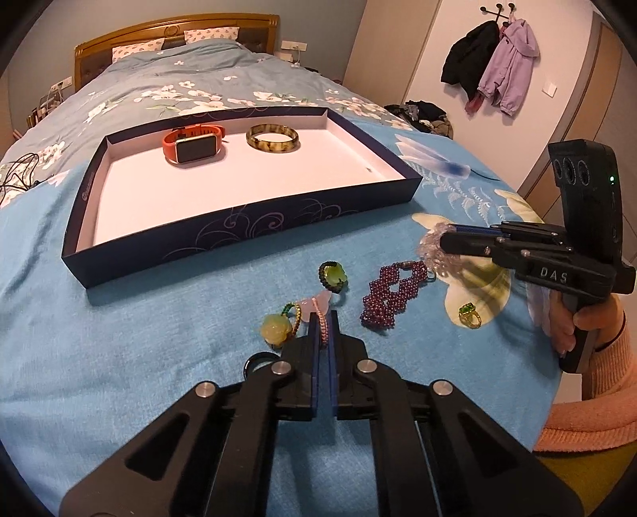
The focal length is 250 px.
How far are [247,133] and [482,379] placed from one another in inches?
12.61

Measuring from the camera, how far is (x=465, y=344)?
14.3cm

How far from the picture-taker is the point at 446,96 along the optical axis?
1.324 m

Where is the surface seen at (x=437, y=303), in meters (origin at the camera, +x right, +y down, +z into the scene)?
(0.085, 0.034, 0.162)

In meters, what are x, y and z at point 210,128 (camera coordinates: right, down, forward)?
(-0.122, -0.141, 0.225)

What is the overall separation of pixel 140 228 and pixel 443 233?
23.2 cm

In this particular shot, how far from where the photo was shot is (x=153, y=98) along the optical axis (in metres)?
0.400

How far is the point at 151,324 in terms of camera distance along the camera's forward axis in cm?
10.6

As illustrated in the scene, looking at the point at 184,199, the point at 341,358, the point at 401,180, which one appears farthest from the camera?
the point at 401,180

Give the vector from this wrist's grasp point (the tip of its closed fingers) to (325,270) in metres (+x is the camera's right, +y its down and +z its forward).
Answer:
(0.003, -0.026, 0.021)

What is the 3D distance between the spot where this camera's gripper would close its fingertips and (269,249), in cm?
5.9

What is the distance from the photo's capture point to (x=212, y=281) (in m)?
0.134

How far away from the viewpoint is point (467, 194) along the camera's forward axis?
301 millimetres

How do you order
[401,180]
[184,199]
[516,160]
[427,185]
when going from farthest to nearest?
[516,160]
[427,185]
[401,180]
[184,199]

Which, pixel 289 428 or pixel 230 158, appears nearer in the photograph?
pixel 289 428

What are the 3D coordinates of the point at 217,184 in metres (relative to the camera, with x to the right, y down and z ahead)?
(-0.088, -0.061, 0.189)

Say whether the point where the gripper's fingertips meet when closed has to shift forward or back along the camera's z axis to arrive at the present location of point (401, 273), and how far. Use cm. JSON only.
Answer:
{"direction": "forward", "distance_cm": 4.3}

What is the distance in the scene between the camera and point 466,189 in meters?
0.310

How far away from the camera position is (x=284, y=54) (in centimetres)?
169.0

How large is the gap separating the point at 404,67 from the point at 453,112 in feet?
2.041

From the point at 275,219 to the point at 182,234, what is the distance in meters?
0.061

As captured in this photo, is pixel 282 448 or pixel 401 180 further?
pixel 401 180

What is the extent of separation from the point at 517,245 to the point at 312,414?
160mm

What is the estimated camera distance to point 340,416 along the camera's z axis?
0.066m

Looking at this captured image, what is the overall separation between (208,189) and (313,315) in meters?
0.140

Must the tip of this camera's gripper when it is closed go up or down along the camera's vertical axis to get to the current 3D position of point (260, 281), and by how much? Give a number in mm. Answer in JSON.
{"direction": "up", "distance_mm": 20}

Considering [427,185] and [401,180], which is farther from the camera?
[427,185]
